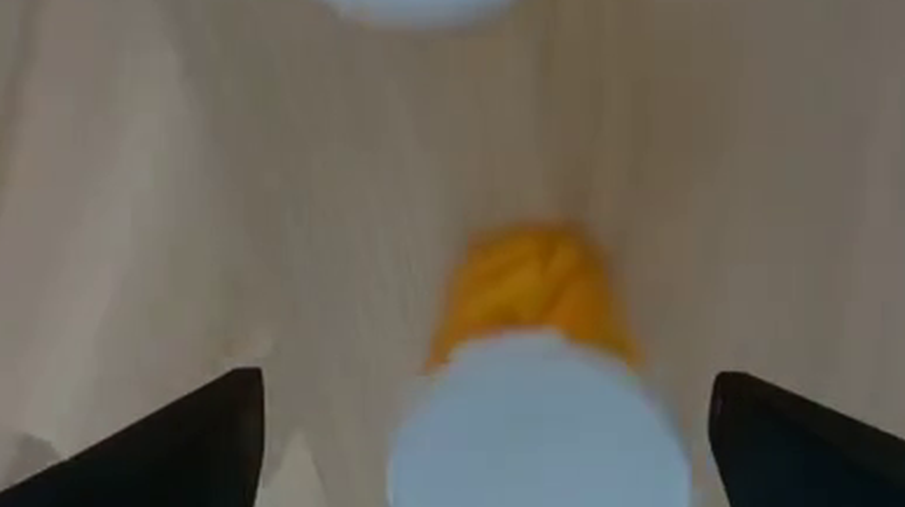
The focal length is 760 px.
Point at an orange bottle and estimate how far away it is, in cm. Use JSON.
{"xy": [536, 447], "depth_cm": 10.8}
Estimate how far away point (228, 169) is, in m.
0.167
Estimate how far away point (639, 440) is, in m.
0.106
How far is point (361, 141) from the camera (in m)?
0.161
